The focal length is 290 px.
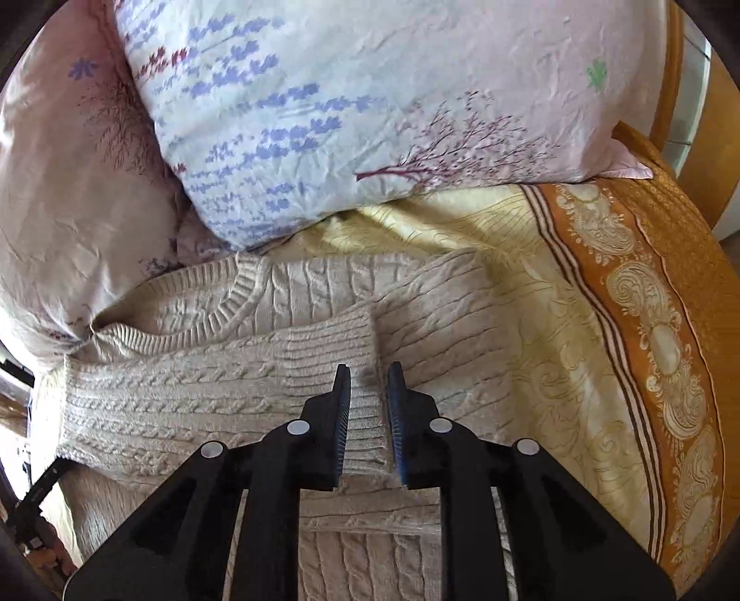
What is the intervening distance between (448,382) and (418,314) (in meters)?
0.038

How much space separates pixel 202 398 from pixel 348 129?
17.9 cm

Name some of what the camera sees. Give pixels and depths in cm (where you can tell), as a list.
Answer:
- ribbed sleeve cuff [333,352]: 14.0 cm
- beige cable-knit sweater [278,370]

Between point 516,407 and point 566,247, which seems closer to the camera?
point 516,407

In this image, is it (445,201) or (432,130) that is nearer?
(432,130)

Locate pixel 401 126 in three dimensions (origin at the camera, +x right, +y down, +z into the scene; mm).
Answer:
(17, -94, 134)

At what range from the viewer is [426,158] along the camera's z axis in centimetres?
15.6

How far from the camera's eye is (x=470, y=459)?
0.062 meters

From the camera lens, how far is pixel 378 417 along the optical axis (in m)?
0.120

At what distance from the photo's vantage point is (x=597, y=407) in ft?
0.366

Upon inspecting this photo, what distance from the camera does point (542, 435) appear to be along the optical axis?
4.58 inches

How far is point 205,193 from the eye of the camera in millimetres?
172

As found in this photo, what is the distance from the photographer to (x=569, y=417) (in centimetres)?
11.5

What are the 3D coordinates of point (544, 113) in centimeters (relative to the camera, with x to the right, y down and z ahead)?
(10.3, -11.0, 11.6)

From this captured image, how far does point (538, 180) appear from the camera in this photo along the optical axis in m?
0.176

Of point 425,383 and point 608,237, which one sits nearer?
point 425,383

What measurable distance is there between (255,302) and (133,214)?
0.131m

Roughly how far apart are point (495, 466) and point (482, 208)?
0.175 m
